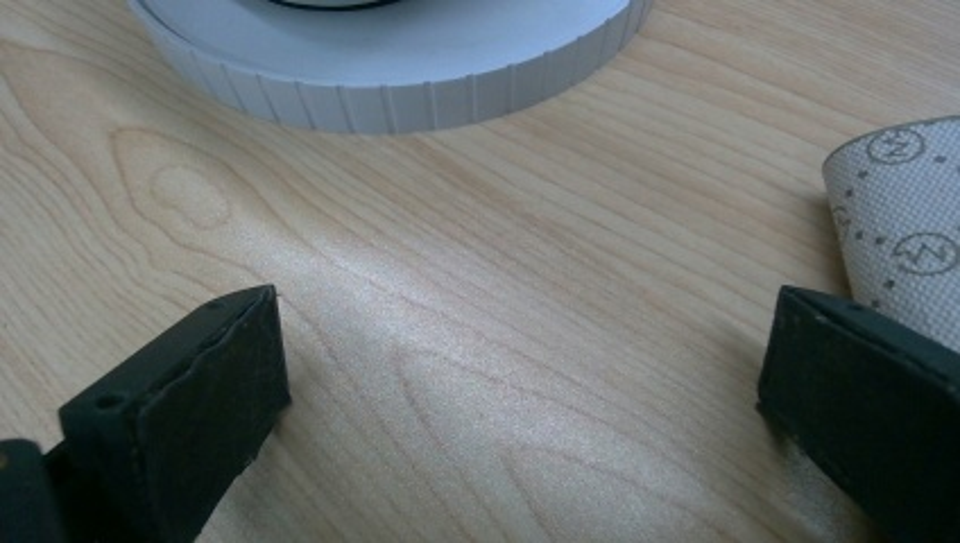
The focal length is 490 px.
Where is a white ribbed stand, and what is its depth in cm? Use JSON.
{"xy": [415, 64], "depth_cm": 11.8}
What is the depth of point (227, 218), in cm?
11.4
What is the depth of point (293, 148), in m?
0.12
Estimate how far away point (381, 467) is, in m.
0.09
